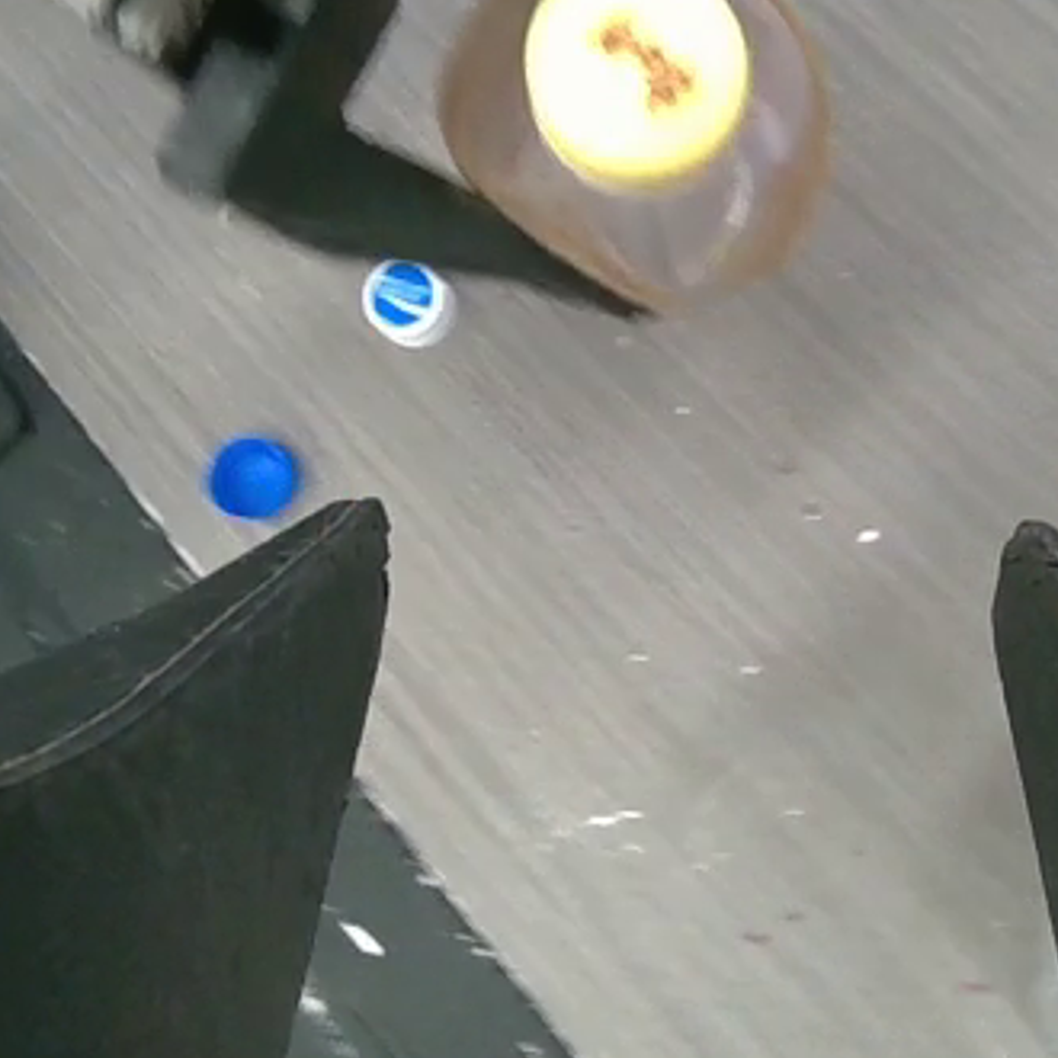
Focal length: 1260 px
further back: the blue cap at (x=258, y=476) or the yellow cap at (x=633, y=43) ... The blue cap.
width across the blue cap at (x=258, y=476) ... 3.4 cm.
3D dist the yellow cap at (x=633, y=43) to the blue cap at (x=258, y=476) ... 34.2 cm.
